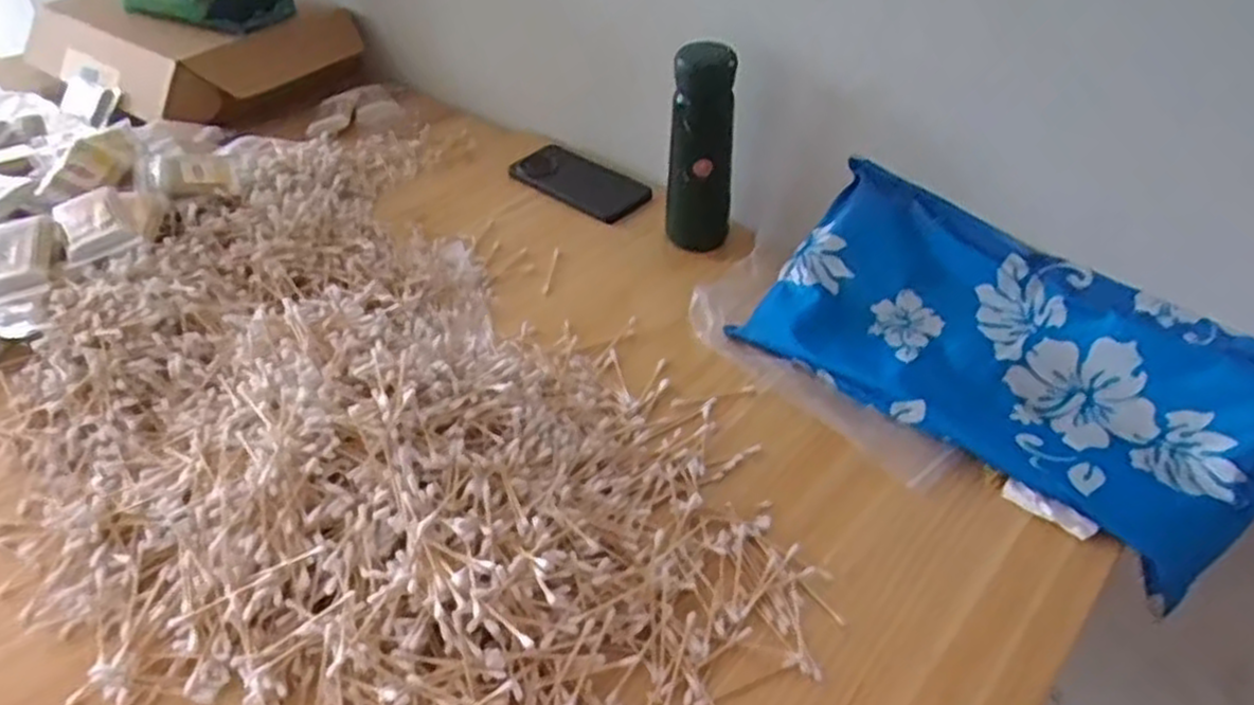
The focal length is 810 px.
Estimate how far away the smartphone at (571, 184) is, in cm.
84.3
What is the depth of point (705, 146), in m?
0.702
